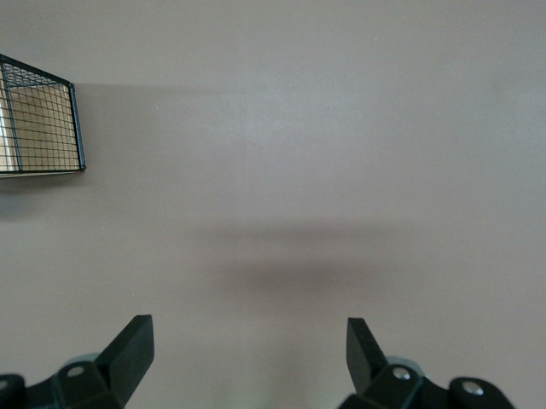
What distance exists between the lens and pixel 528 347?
0.614 metres

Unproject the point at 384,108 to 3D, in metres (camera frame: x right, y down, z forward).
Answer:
(0.189, -0.168, 0.569)

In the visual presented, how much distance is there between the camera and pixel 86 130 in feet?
1.950

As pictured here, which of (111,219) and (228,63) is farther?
(111,219)

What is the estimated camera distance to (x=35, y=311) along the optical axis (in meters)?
0.643

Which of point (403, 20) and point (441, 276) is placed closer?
point (403, 20)

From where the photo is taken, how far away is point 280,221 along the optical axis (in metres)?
0.601

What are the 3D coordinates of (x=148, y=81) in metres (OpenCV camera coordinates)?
(-0.224, -0.220, 0.579)

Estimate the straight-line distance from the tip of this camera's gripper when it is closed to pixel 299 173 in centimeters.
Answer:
44.4

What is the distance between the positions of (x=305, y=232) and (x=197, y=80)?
1.083 ft

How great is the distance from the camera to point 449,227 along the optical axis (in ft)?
1.939

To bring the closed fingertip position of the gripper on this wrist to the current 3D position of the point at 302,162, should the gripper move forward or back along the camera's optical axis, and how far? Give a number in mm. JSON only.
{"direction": "forward", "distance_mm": 422}

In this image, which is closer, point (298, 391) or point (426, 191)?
point (426, 191)

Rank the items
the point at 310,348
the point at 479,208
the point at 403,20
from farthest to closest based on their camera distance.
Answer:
1. the point at 310,348
2. the point at 479,208
3. the point at 403,20

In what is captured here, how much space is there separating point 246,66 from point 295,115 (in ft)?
0.388

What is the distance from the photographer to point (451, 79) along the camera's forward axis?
21.99 inches

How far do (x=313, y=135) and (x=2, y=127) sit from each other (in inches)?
17.98

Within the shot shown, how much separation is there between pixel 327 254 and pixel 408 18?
1.403 ft

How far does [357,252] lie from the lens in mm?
603

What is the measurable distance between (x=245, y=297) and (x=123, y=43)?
505 mm

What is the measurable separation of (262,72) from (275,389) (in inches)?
23.59

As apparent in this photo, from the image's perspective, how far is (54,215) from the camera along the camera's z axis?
0.617 meters

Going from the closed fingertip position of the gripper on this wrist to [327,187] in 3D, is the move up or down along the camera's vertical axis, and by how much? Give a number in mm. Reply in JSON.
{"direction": "up", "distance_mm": 92}

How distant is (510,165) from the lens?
1.880ft

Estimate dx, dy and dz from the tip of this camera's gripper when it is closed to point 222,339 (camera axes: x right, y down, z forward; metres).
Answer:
(-0.091, 0.199, 0.471)

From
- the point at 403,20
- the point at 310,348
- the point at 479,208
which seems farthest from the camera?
the point at 310,348

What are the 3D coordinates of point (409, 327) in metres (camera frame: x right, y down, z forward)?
(0.252, 0.230, 0.618)
